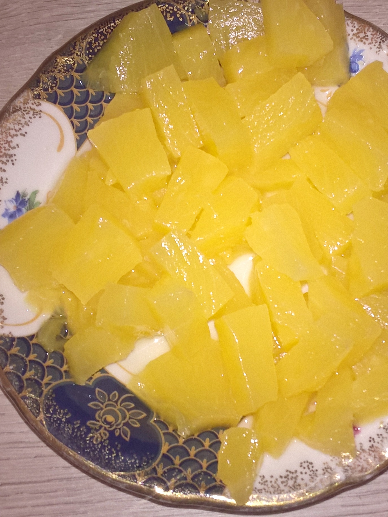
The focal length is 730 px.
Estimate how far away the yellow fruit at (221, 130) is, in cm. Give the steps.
Edge pixels: (202, 79), (238, 168)
True span ≈ 3.5 cm
Span in pixels = √((238 - 202)² + (168 - 79)²) = 96 px
Distance = focal length · true span / span in pixels = 730 · 3.5 / 96 = 26.6 cm
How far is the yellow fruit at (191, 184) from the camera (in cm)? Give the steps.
Edge pixels: (204, 151), (163, 232)
True span ≈ 3.3 cm
Span in pixels = √((204 - 163)² + (232 - 151)²) = 91 px
Distance = focal length · true span / span in pixels = 730 · 3.3 / 91 = 26.5 cm
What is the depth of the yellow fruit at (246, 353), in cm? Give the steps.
Edge pixels: (239, 309), (261, 406)
True span ≈ 3.3 cm
Span in pixels = √((261 - 239)² + (406 - 309)²) = 99 px
Distance = focal length · true span / span in pixels = 730 · 3.3 / 99 = 24.3 cm
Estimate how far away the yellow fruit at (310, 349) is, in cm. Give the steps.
Edge pixels: (347, 321), (279, 395)
True span ≈ 3.4 cm
Span in pixels = √((347 - 279)² + (395 - 321)²) = 100 px
Distance = focal length · true span / span in pixels = 730 · 3.4 / 100 = 24.8 cm
